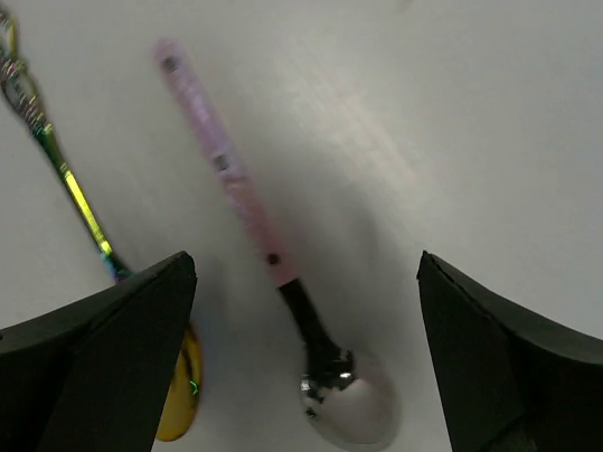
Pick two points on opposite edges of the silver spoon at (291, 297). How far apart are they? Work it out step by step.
Real size: about 21.2 cm
Endpoints: (155, 55), (377, 450)
Size in the image = sqrt((377 - 155)^2 + (450 - 55)^2) = 453 px
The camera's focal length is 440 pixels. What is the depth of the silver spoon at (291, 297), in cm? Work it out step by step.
Depth = focal length * real size / size in the image = 440 * 21.2 / 453 = 20.6 cm
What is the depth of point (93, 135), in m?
0.19
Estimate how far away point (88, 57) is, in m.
0.19
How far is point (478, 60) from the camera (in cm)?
19.6
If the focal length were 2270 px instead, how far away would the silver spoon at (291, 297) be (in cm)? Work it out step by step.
Depth = focal length * real size / size in the image = 2270 * 21.2 / 453 = 106.2 cm
